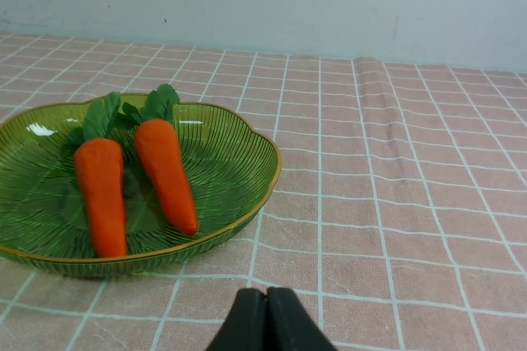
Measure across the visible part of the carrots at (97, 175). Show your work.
Actual size ≈ 3.5 cm
Edge pixels: (76, 176), (122, 174)
Size in pixels = √((122 - 76)² + (176 - 174)²) = 46 px
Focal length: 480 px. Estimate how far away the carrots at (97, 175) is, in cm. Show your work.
Depth = focal length × actual size / size in pixels = 480 × 3.5 / 46 = 36.5 cm
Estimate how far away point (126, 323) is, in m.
0.301
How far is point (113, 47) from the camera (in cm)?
71.7
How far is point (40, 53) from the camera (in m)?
0.679
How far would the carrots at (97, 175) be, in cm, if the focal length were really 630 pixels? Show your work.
Depth = focal length × actual size / size in pixels = 630 × 3.5 / 46 = 47.9 cm
